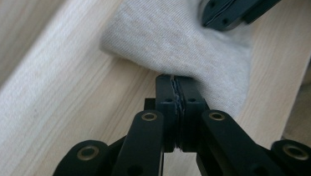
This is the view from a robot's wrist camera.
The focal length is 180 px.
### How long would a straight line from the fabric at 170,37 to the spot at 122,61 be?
41 millimetres

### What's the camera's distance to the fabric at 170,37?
About 87 millimetres from the camera.

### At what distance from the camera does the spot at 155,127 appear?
Its depth is about 67 millimetres.

